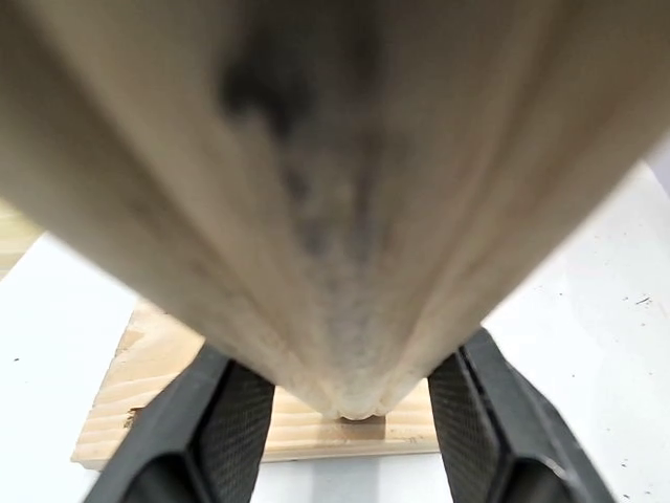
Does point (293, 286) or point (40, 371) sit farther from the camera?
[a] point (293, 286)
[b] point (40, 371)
b
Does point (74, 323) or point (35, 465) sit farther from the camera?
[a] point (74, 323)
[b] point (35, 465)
a
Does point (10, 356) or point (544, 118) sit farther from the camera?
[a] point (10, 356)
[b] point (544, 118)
a
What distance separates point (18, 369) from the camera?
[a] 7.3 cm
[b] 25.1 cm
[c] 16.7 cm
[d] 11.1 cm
b
